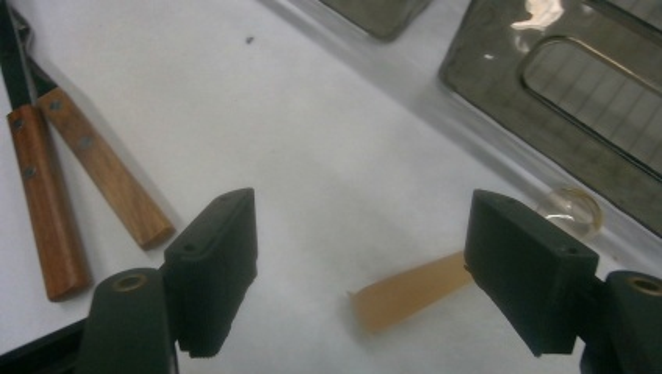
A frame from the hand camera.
1. Identify whichever of the surface at column 294, row 92 and the surface at column 328, row 332 lies farther from the camera.
I'd go with the surface at column 294, row 92.
2. i need the depth for the white table seen at column 313, row 141
The camera is 175 mm from the white table seen at column 313, row 141.
3. How far off is the surface at column 147, row 69 from whoever took this picture?
The camera is 187 mm from the surface at column 147, row 69.
4. I'm trying to figure out if the surface at column 375, row 287 or the surface at column 130, row 19 is closer to the camera. Which?
The surface at column 375, row 287 is closest.
5. Quick one: depth of the surface at column 576, row 206?
I'd estimate 163 mm.
6. Distance between the surface at column 333, row 70 and the surface at column 294, row 92 please
Best guess: 25 mm.
7. In this picture, how far from the camera is the surface at column 333, row 70?
It's 188 mm away.
